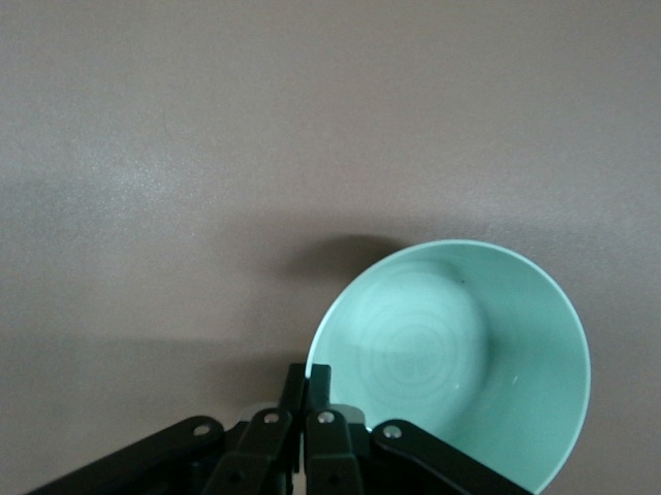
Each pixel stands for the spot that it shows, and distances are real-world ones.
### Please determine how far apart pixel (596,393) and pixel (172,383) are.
220 mm

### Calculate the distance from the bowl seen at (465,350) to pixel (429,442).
102 mm

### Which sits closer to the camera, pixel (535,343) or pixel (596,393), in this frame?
pixel (535,343)

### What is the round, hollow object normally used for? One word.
food

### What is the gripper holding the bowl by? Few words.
by its rim

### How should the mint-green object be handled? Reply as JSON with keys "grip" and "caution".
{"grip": "pinch the rim firmly", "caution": "keep it level if it has contents"}

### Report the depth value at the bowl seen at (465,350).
199 mm

